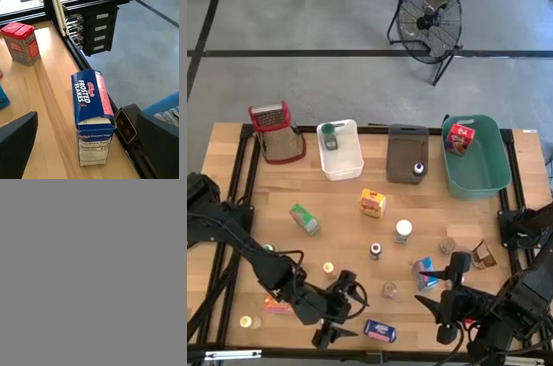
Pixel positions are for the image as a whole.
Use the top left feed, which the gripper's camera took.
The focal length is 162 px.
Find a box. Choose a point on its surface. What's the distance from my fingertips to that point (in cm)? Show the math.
Where the fingertips would meet: pixel (86, 119), depth ≈ 11.0 cm
Box: pixel (92, 117), depth ≈ 14.9 cm
Forward = object depth - fingertip depth = 14.9 - 11.0 = 3.9 cm
Right of the fingertips ≈ 1.0 cm
Down from the fingertips ≈ 0.5 cm
Distance = sqrt(forward^2 + right^2 + down^2) = sqrt(3.9^2 + 1.0^2 + 0.5^2) = 4.1 cm
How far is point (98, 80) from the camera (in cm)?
17.8
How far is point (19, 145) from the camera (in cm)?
7.9
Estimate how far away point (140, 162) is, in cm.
24.0
